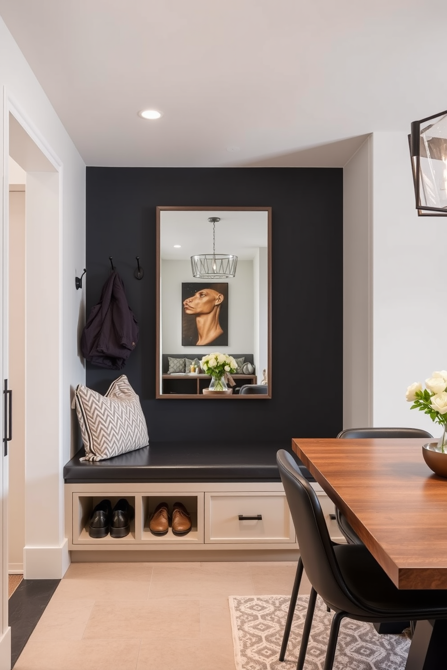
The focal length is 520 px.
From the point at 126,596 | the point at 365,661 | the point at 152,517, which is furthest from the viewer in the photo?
the point at 152,517

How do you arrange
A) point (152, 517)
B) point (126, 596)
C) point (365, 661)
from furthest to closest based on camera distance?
1. point (152, 517)
2. point (126, 596)
3. point (365, 661)

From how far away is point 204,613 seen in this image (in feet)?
8.22

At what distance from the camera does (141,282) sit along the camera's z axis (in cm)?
373

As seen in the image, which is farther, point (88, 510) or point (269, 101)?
point (88, 510)

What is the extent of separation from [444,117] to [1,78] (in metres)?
1.62

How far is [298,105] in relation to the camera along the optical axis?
2748 mm

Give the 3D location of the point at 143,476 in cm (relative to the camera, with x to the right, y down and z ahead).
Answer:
(-46, 82, 304)

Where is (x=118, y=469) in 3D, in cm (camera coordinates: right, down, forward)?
(-61, 78, 304)

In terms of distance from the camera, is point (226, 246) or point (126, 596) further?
point (226, 246)

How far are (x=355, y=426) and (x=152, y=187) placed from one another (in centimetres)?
217

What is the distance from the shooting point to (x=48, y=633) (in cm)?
234

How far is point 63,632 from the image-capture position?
2352 millimetres

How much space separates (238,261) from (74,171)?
1.23 metres

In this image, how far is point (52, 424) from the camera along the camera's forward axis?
2914 mm

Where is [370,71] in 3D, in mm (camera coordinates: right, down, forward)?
(675, -1210, 2406)

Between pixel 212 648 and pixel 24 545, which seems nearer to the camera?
pixel 212 648

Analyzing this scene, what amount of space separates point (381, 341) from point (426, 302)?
0.36 m

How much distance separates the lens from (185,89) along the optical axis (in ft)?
8.45

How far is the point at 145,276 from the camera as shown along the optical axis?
3736mm

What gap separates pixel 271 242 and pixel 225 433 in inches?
54.9

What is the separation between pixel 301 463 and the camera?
3.21 metres

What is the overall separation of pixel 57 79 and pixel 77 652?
8.41 ft
